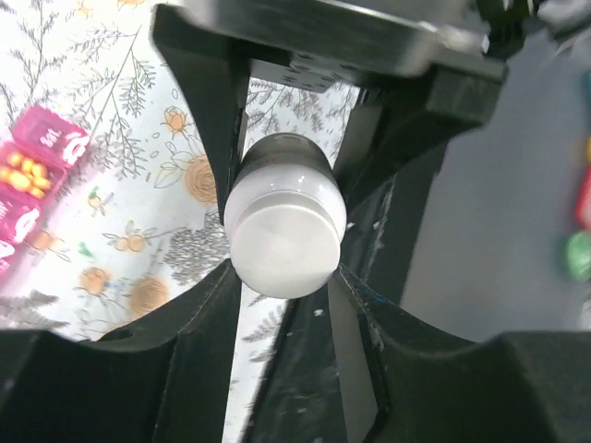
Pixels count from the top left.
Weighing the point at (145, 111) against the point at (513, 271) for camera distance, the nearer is the point at (145, 111).
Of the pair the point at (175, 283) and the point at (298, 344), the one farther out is the point at (298, 344).
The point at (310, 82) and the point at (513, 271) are four hundred sixty-five millimetres apart.
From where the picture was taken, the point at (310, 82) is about one hundred sixty-six millimetres away.
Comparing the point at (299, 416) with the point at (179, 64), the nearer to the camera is the point at (179, 64).
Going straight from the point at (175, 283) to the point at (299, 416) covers one hundred sixty-eight millimetres.
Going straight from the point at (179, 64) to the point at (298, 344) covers two hundred eighty-one millimetres.
